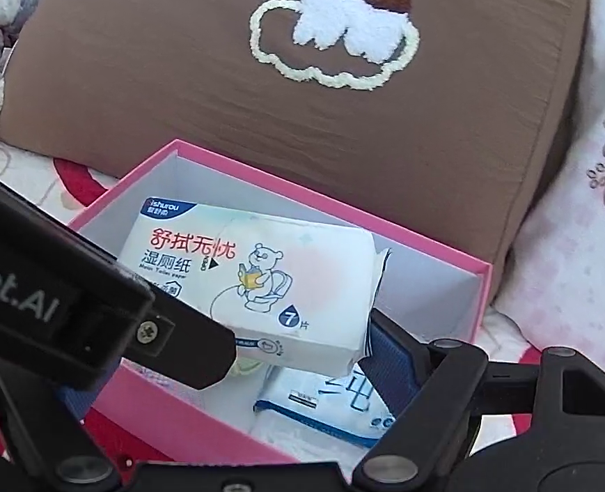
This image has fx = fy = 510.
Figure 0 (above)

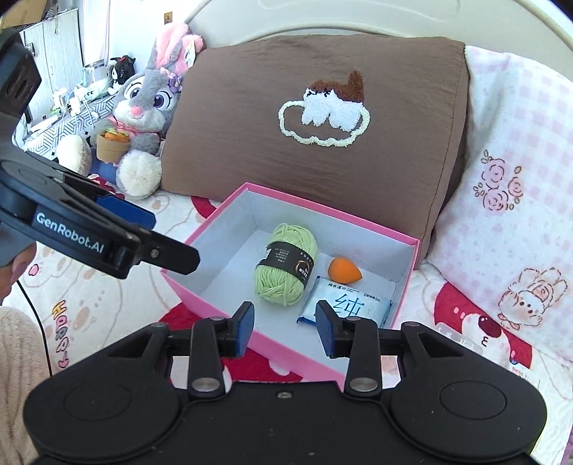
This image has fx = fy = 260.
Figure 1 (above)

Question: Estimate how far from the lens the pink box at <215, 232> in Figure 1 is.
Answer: approx. 40.8 centimeters

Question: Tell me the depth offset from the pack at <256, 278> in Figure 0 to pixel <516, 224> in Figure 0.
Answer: approx. 28.8 centimeters

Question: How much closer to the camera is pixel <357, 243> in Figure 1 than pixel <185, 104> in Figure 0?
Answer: 7.9 centimeters

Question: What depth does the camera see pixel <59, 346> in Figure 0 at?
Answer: approx. 6.9 centimeters

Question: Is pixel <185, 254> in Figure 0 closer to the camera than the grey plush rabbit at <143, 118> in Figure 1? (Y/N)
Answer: Y

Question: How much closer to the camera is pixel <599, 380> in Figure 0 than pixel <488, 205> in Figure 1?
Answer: 19.8 centimeters

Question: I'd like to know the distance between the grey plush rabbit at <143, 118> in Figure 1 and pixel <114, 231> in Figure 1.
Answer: approx. 61.9 centimeters

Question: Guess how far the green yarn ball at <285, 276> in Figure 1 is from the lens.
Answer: approx. 36.2 centimeters

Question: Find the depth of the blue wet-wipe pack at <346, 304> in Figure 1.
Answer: approx. 37.4 centimeters

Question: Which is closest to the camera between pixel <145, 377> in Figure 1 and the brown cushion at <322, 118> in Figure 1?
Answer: pixel <145, 377> in Figure 1

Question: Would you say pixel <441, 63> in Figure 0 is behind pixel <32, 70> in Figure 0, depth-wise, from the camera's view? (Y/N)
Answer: N

